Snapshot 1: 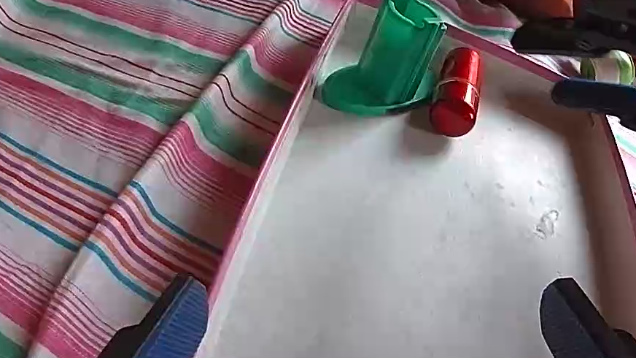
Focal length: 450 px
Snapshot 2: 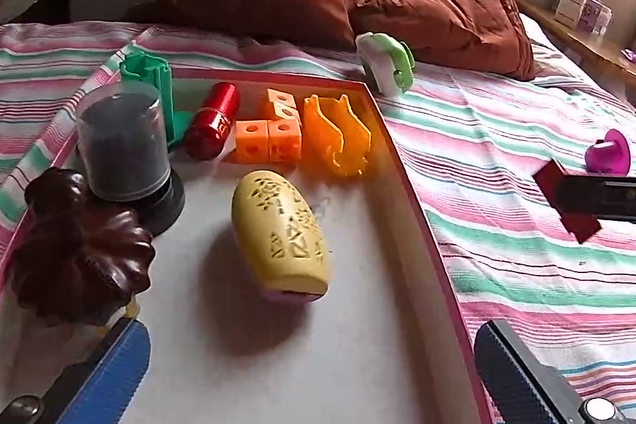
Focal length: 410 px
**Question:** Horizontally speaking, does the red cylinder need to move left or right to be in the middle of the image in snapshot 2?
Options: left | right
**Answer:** right

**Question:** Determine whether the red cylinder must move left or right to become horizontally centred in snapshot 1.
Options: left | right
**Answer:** left

